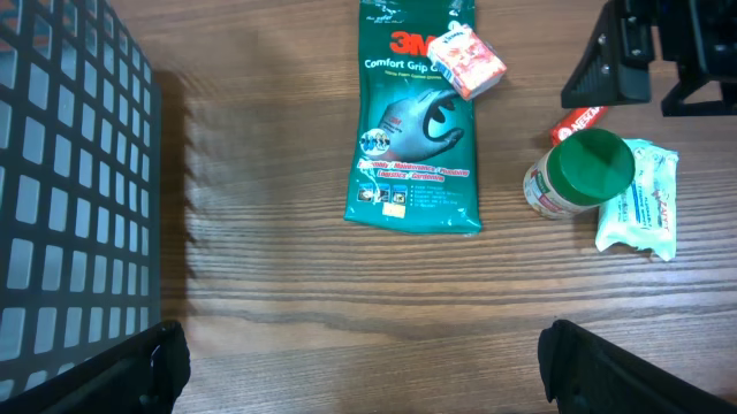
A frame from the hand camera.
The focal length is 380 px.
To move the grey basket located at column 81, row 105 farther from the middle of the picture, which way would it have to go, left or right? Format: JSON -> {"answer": "left"}
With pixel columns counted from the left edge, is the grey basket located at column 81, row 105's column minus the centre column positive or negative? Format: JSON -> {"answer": "negative"}
